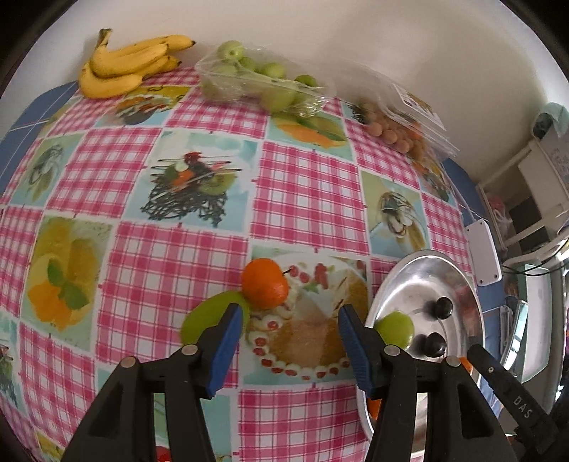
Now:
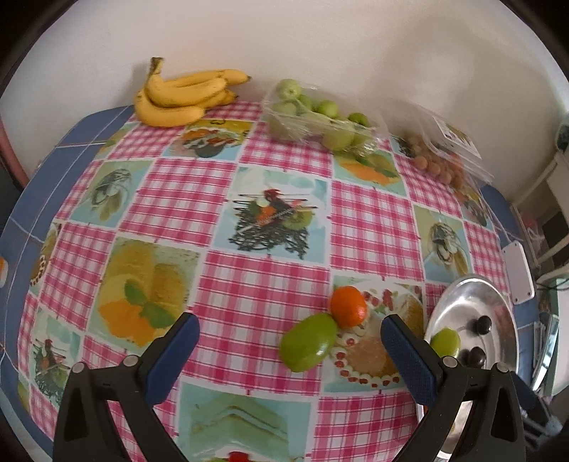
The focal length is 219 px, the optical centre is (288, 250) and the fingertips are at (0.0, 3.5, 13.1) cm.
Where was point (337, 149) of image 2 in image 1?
[275, 110]
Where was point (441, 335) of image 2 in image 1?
[389, 319]
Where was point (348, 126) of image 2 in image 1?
[290, 84]
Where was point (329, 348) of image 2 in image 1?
[246, 333]
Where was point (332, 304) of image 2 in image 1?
[243, 280]
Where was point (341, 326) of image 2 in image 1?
[259, 307]
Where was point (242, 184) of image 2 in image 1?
[163, 149]
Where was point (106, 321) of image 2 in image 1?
[34, 305]
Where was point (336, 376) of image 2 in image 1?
[256, 366]
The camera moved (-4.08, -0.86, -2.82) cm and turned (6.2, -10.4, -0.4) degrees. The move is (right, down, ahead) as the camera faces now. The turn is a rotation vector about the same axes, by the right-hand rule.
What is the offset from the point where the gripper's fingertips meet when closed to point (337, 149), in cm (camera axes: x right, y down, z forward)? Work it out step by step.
Match in image 1: (275, 110)
Lens distortion: too large to triangulate
Depth ≈ 28.9 cm
Right of the camera ≈ 7.1 cm
Down from the camera ≈ -14.7 cm
From the fingertips = (right, down, depth) - fingertips = (7.1, -14.7, 28.9) - (0.0, 3.5, 13.1) = (7.1, -18.2, 15.8) cm
Between the fingers? no
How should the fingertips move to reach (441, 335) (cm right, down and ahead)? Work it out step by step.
Match in image 1: (389, 319)
Lens distortion: too large to triangulate
Depth ≈ 16.9 cm
Right of the camera ≈ 15.5 cm
Down from the camera ≈ 8.6 cm
From the fingertips = (right, down, depth) - fingertips = (15.5, 8.6, 16.9) - (0.0, 3.5, 13.1) = (15.5, 5.1, 3.8) cm
Between the fingers? no
